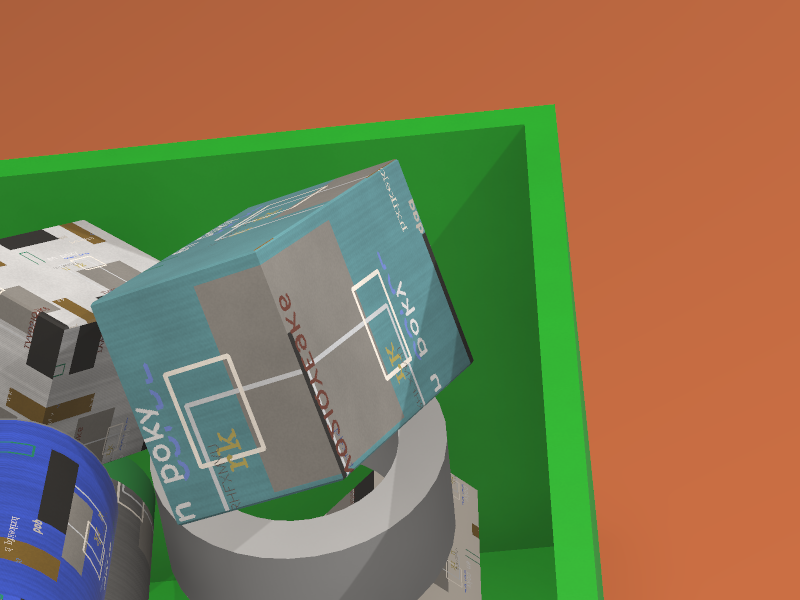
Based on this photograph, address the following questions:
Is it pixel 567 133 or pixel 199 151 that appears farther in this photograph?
pixel 567 133

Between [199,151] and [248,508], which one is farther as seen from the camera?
[248,508]

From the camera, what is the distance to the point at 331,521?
3.292 ft

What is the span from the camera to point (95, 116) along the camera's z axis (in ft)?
5.01

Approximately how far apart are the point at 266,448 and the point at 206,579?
118 millimetres

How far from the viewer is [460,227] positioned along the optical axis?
109.0 cm

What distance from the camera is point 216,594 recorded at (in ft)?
3.35

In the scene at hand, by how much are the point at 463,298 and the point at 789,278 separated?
27.4 cm

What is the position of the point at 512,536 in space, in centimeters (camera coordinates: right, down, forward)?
(4.9, 10.2, 118.6)

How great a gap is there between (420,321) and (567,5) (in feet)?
1.97

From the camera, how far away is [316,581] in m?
1.00

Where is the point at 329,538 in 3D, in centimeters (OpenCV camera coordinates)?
(-2.6, 8.7, 99.8)

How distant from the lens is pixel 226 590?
1.02 metres

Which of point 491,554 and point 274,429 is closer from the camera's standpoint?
point 274,429

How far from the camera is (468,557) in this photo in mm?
1087

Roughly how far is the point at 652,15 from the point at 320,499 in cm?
47.9

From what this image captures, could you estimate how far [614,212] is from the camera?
139.3cm
